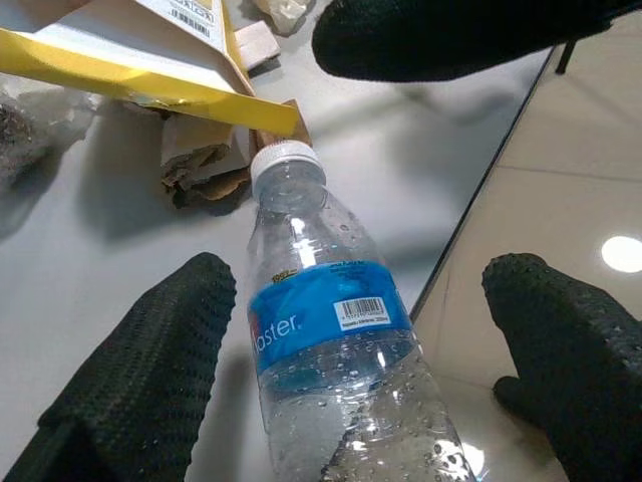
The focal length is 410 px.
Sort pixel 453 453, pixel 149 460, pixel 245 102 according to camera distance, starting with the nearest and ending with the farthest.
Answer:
pixel 149 460 < pixel 453 453 < pixel 245 102

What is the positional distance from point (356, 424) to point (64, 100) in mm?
216

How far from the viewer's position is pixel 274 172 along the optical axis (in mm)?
141

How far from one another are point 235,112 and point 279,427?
9.9cm

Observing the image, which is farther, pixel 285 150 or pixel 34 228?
pixel 34 228

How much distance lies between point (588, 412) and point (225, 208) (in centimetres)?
15.4

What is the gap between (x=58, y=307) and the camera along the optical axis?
0.172 m

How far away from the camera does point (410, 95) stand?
0.194 metres

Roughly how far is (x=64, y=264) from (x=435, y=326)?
73.7 centimetres

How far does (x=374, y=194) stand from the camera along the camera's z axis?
17.0cm

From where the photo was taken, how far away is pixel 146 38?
14.1 centimetres

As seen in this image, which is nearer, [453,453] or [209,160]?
[453,453]

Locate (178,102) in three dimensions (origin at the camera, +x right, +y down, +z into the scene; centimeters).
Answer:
(-4.5, -4.2, 12.3)

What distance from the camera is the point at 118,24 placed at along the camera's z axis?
13.7 cm

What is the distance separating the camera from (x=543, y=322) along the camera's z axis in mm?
77

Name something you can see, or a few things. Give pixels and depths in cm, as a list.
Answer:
- bottle [331,341]: 10.1 cm

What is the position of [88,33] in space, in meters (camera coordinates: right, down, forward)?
(-0.079, -0.069, 0.134)

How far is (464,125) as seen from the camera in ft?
0.588
